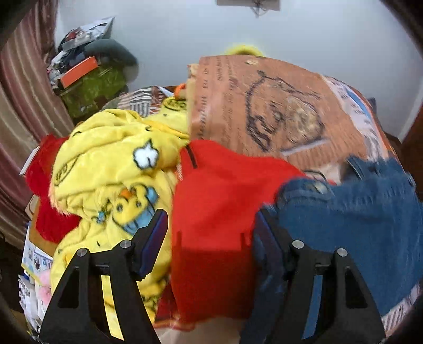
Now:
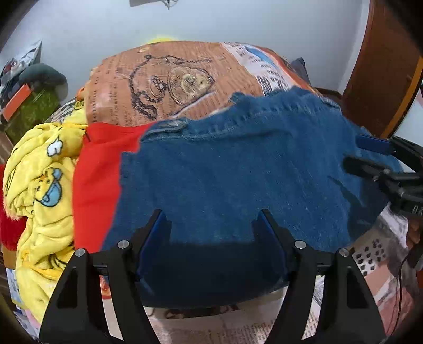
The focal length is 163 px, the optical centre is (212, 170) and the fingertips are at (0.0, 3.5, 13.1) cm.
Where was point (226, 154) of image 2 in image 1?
[353, 231]
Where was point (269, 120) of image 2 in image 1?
[386, 207]
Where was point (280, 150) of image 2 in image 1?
[384, 237]
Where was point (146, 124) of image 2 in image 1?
[261, 158]
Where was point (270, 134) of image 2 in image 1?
[383, 220]
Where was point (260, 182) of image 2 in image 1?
[367, 262]
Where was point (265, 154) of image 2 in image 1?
[375, 237]
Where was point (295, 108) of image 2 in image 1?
[398, 195]
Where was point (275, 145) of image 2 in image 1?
[383, 231]
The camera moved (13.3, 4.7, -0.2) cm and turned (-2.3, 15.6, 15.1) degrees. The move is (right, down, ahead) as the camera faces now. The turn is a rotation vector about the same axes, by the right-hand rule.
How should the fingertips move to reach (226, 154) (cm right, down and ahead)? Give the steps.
In image 1: (353, 231)
Lens distortion: too large to triangulate
Depth ≈ 18.4 cm
Right of the camera = (x - centre x) · depth / focal length = (226 - 212) · 18.4 / 163 = 1.6 cm
Down from the camera = (y - centre y) · depth / focal length = (154 - 170) · 18.4 / 163 = -1.8 cm
From the fingertips = (right, down, depth) - fingertips = (1.6, -1.8, 18.4) - (0.0, 3.5, 13.1) = (1.6, -5.3, 5.3) cm
Between the fingers? no
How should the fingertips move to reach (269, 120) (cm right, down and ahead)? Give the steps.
In image 1: (386, 207)
Lens distortion: too large to triangulate
Depth ≈ 18.6 cm
Right of the camera ≈ 7.1 cm
Down from the camera ≈ -6.2 cm
From the fingertips = (right, down, depth) - fingertips = (7.1, -6.2, 18.6) - (0.0, 3.5, 13.1) = (7.1, -9.7, 5.5) cm
Between the fingers? no
